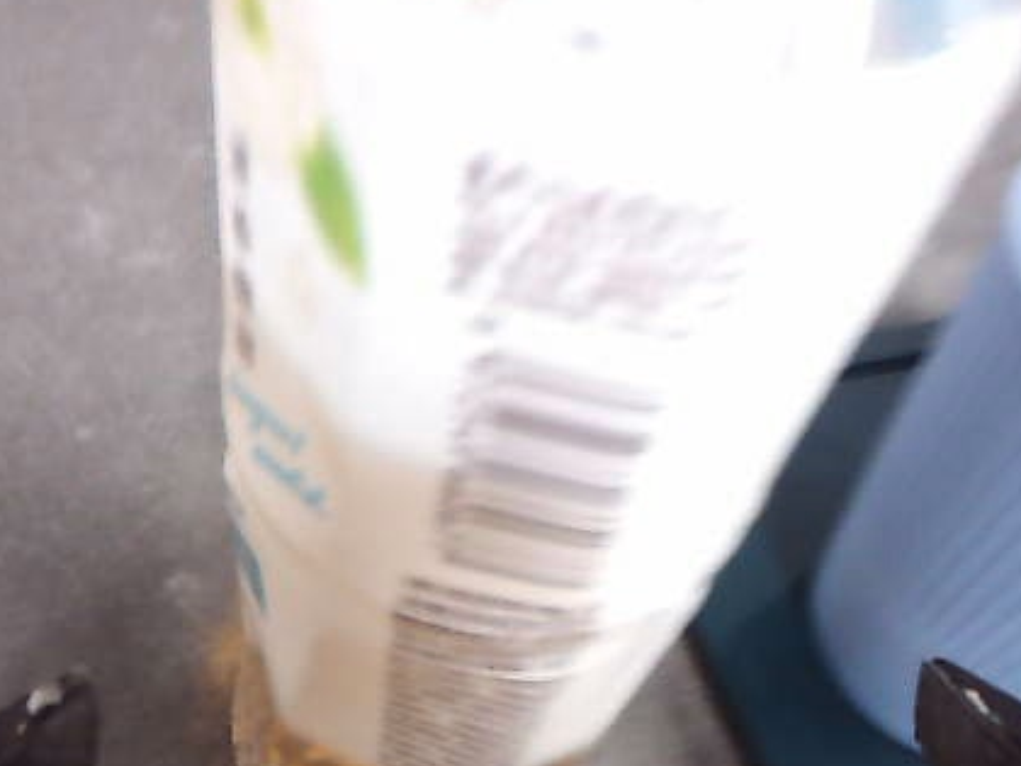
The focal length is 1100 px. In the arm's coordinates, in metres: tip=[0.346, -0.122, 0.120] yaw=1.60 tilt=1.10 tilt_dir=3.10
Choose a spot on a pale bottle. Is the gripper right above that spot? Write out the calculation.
Pale bottle: pixel (519, 387)
Going straight down, the gripper lands at: (520, 700)
Gap right in the image ≈ -0.007 m
Gap up in the image ≈ -0.002 m
Image right, in the arm's axes = (cos(yaw), sin(yaw)) = (cos(1.60), sin(1.60)) = (-0.029, 1.000)
Image up, in the arm's axes = (-sin(yaw), cos(yaw)) = (-1.000, -0.029)
Move = gap right * image right + gap up * image up = -0.007 * (-0.029, 1.000) + (-0.002) * (-1.000, -0.029) = (0.002, -0.007) m
Target = tip + move = (0.346, -0.122) + (0.002, -0.007) = (0.348, -0.129) m
Distance to move = sqrt(0.002^2 + (-0.007)^2) = 0.007 m
Lined up (within 0.02 m)? 0.007 < 0.02, so yes
